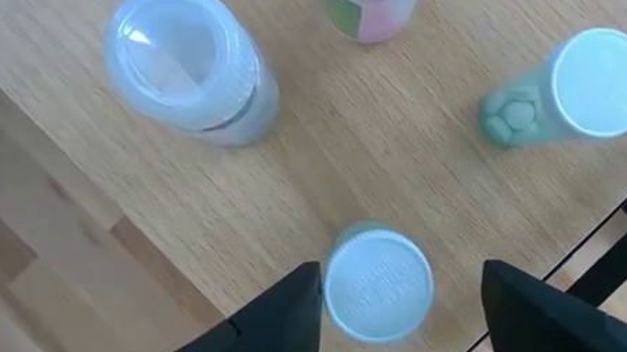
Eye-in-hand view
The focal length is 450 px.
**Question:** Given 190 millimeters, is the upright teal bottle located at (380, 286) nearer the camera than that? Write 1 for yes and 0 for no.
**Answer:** 1

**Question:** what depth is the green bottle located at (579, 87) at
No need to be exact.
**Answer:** About 101 millimeters

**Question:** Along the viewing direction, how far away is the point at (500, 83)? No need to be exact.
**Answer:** About 161 millimeters

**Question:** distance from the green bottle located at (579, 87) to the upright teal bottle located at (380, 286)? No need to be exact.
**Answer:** About 67 millimeters

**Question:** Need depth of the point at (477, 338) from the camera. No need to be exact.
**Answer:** About 161 millimeters

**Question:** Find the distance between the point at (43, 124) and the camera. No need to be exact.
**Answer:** About 169 millimeters

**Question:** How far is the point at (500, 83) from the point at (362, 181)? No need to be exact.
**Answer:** About 63 millimeters

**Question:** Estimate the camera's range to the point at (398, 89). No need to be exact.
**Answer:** About 164 millimeters

